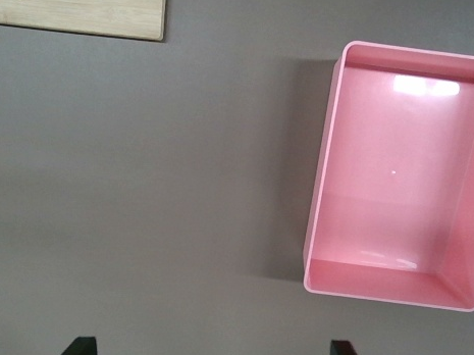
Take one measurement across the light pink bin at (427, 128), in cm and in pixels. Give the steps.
Physical size ≈ 32.3 cm
Opposite edges: (402, 302), (443, 53)
Apparent size = √((443 - 402)² + (302 - 53)²) = 252 px
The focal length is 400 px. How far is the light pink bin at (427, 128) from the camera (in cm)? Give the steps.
Depth = focal length · physical size / apparent size = 400 · 32.3 / 252 = 51.3 cm
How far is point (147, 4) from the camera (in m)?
0.54
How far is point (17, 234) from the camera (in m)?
0.63
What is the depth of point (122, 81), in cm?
57.0
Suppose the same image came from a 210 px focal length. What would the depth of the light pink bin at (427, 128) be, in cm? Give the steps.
Depth = focal length · physical size / apparent size = 210 · 32.3 / 252 = 26.9 cm
